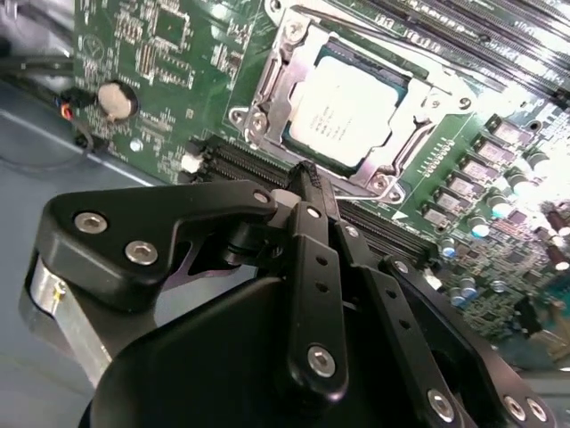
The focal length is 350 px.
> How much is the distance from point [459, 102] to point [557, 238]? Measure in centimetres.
about 9.3 cm
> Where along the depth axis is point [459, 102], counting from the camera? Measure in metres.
about 0.158 m
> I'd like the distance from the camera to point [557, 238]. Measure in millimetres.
about 182 mm
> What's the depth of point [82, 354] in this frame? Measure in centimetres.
about 7.0 cm
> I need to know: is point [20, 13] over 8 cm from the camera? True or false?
true
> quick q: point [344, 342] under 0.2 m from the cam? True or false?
true
